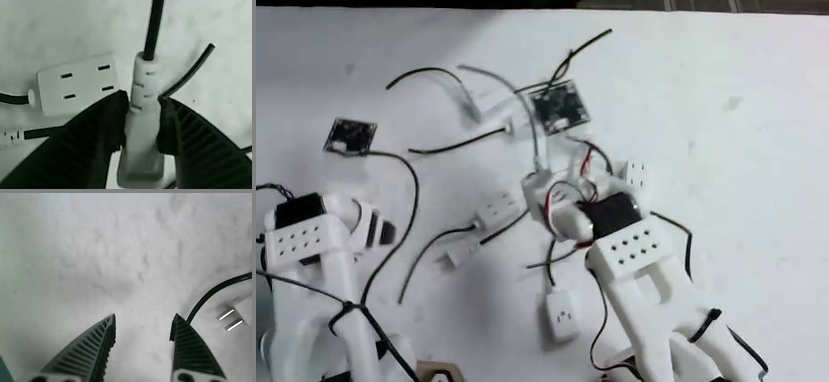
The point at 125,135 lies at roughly 0.13 meters from the camera.
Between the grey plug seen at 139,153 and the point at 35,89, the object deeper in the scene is the point at 35,89.
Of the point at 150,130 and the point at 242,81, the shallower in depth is the point at 150,130.
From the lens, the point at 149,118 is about 0.13 meters away.
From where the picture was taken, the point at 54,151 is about 0.11 meters away.
